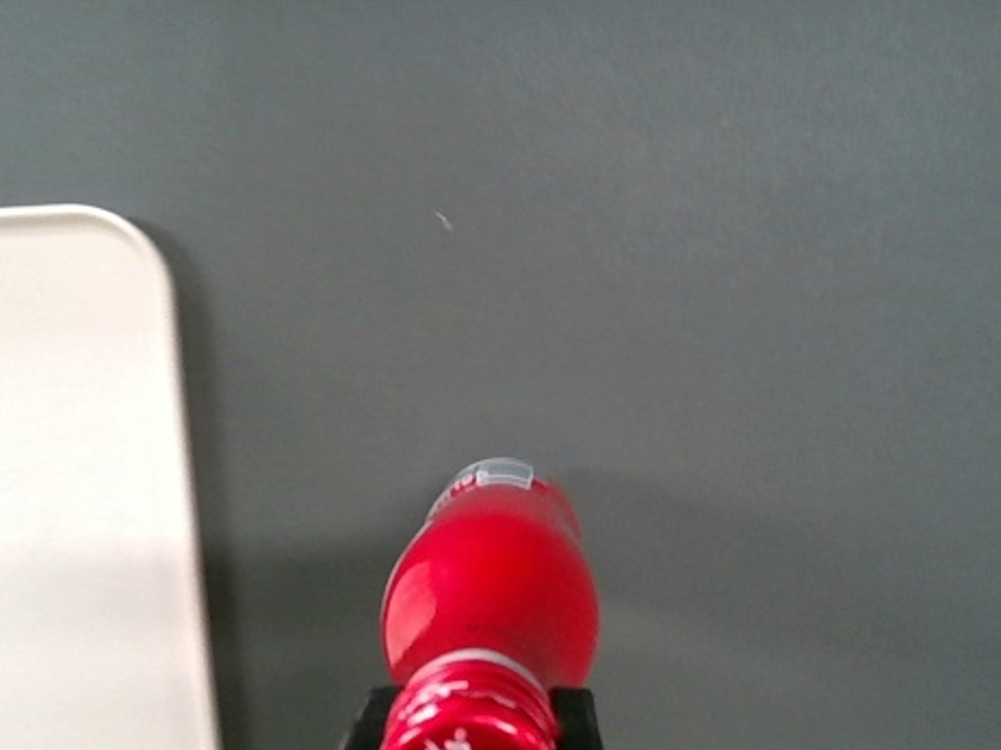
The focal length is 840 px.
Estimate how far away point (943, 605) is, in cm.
34.0
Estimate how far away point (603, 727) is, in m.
0.348
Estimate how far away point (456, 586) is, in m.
0.176
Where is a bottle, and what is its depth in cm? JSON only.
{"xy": [490, 608], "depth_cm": 16.9}
